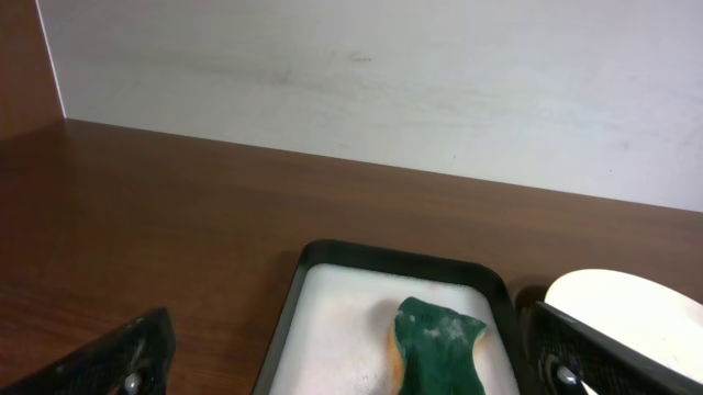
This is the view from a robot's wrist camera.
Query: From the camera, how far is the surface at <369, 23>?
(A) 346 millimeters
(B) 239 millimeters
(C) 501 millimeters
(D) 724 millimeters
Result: C
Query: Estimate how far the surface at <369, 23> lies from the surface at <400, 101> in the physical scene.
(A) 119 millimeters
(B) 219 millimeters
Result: A
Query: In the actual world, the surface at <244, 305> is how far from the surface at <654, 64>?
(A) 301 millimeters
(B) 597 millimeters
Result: B
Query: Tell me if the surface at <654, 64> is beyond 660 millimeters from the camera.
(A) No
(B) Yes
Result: A
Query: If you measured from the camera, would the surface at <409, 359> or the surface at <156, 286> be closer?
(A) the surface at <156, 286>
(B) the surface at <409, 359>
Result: B
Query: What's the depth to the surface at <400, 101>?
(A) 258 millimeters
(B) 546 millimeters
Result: B
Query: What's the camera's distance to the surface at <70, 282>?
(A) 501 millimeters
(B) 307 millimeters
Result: B
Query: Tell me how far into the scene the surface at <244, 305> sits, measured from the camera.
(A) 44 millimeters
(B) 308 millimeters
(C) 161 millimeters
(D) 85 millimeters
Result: B
